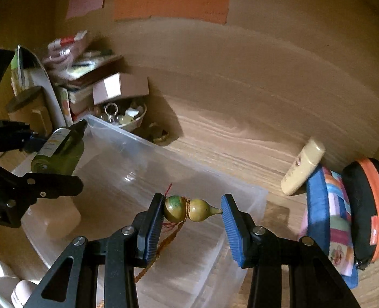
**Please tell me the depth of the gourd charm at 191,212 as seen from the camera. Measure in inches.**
It's roughly 4.2 inches from the lens.

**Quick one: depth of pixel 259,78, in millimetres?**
Roughly 198 millimetres.

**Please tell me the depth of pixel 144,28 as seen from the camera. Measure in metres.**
I'd say 0.208 metres.

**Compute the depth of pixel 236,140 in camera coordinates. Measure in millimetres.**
Roughly 271 millimetres.

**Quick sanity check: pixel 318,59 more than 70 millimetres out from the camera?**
Yep.

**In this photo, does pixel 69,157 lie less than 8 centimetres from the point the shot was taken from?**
Nope.

